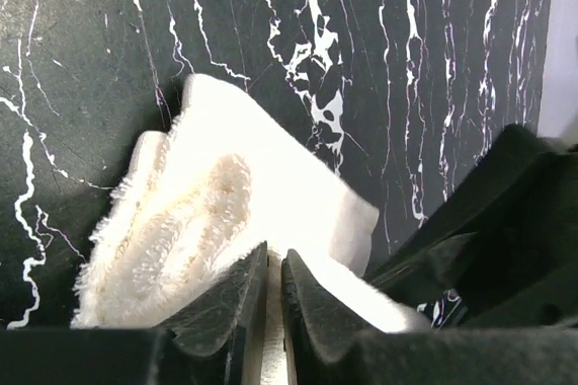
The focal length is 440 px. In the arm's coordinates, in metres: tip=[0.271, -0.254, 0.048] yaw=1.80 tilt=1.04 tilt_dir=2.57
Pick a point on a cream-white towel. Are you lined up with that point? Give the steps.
Cream-white towel: pixel (227, 187)
Where the gripper would land, going straight down: (202, 239)
Gap right in the image ≈ -0.001 m
Gap up in the image ≈ 0.023 m
Image right, in the arm's axes = (cos(yaw), sin(yaw)) = (cos(1.80), sin(1.80)) = (-0.227, 0.974)
Image up, in the arm's axes = (-sin(yaw), cos(yaw)) = (-0.974, -0.227)
Move = gap right * image right + gap up * image up = -0.001 * (-0.227, 0.974) + 0.023 * (-0.974, -0.227) = (-0.022, -0.006) m
Target = tip + move = (0.271, -0.254) + (-0.022, -0.006) = (0.249, -0.260) m
Length of the move = sqrt((-0.022)^2 + (-0.006)^2) = 0.023 m
Lined up (within 0.02 m)? 0.023 >= 0.02, so no
